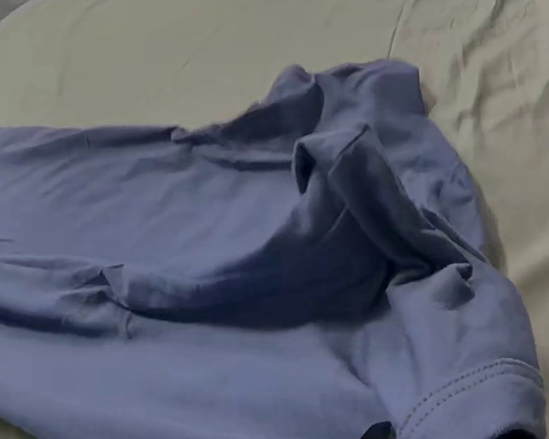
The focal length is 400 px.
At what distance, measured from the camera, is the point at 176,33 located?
59.5cm

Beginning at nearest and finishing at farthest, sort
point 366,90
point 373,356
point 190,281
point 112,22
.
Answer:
point 373,356
point 190,281
point 366,90
point 112,22

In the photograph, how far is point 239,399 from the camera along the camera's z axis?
203 mm

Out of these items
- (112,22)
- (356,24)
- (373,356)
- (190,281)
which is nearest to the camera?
(373,356)

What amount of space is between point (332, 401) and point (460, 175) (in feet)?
0.66

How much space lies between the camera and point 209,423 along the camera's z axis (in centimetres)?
19.6

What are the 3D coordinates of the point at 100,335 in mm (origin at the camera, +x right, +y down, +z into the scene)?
(-122, 72, 257)

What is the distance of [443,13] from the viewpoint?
53.3cm

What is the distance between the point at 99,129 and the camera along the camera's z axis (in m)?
0.39

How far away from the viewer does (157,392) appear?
0.21 metres

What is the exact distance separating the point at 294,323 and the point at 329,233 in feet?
0.19

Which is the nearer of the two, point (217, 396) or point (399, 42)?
point (217, 396)

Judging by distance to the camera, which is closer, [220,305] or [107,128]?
[220,305]

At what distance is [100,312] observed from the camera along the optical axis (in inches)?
10.36

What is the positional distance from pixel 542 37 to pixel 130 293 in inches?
23.97

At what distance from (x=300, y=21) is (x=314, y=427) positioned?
53.7 cm

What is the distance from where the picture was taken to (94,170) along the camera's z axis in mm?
372

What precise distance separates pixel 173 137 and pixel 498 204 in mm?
297

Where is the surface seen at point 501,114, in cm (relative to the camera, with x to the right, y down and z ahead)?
(22.2, -11.4, 35.5)

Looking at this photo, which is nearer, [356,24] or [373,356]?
[373,356]

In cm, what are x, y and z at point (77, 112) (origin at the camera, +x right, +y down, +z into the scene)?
(-26.1, -13.5, 48.6)

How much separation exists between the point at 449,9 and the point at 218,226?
511mm

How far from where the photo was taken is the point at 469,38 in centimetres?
47.1
